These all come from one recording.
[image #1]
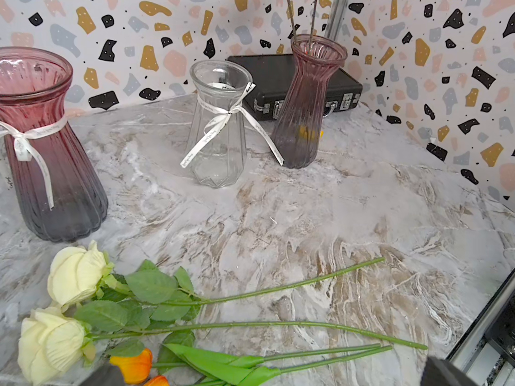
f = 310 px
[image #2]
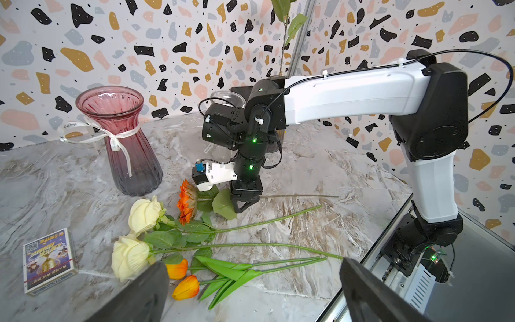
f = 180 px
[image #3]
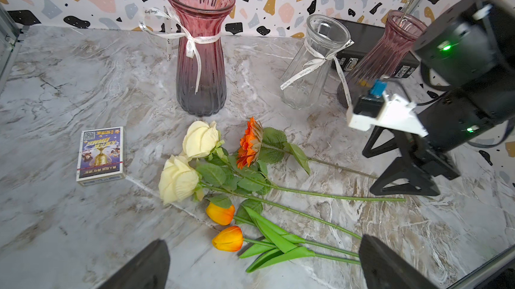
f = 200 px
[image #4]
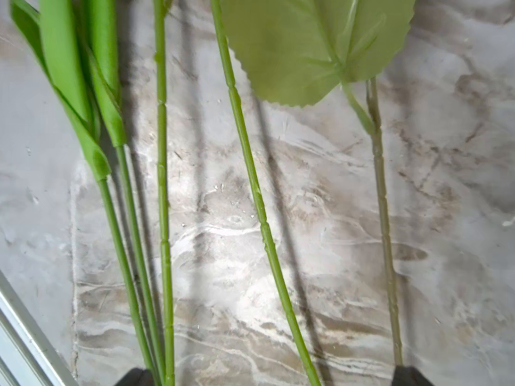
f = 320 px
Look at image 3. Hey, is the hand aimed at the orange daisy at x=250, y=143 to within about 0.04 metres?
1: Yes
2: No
2
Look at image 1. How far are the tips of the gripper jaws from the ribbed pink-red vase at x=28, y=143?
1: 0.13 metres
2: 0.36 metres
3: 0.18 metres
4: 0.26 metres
2
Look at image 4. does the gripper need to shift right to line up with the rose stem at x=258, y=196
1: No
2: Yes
1
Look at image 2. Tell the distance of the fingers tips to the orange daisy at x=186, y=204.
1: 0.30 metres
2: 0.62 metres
1
